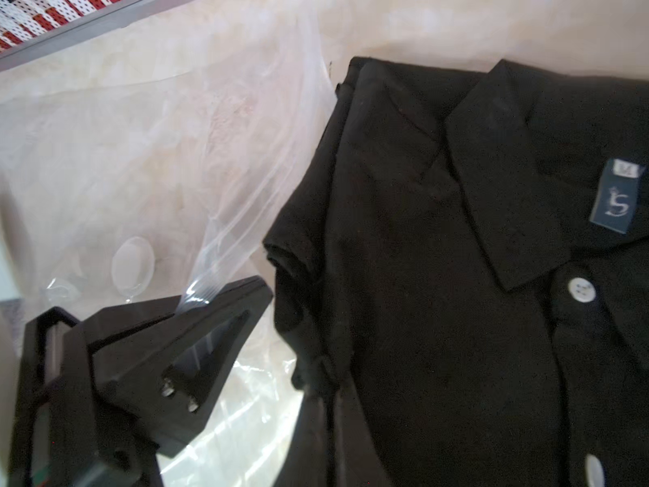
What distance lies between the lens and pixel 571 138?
145mm

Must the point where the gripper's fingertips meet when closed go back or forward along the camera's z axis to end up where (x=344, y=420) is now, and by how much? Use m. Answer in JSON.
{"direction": "back", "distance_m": 0.021}

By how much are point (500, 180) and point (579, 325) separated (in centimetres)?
7.3

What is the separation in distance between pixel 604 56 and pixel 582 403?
194 millimetres

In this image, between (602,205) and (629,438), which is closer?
(629,438)

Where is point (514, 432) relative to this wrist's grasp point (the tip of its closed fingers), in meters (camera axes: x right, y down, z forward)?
(0.082, 0.027, 0.024)

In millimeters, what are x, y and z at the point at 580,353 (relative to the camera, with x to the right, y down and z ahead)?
(115, 46, 123)

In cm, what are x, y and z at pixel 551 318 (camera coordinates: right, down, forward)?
(11.0, 3.4, 13.2)

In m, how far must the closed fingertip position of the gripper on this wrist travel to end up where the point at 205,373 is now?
0.097

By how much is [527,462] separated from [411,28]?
26.7 cm

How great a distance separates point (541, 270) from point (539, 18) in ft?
0.558

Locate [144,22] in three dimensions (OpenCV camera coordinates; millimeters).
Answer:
(-219, -250, 327)

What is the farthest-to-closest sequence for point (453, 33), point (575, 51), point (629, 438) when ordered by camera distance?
point (453, 33)
point (575, 51)
point (629, 438)

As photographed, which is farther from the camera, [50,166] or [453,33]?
[50,166]

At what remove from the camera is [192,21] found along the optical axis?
299mm

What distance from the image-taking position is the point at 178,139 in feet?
0.939

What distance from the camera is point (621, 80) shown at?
0.485 ft

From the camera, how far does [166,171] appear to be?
0.287 m

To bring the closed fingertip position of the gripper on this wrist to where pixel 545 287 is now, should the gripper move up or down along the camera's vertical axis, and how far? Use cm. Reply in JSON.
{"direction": "up", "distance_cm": 2.9}

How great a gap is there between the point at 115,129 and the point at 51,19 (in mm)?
238

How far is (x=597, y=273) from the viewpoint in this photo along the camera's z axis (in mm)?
127

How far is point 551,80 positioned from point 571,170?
5.3 centimetres

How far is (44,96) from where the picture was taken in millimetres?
379

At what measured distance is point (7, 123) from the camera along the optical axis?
40.5cm

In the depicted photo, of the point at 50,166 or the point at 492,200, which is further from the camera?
the point at 50,166

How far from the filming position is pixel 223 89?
0.273m

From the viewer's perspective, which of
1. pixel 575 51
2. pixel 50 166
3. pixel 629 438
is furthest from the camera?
pixel 50 166
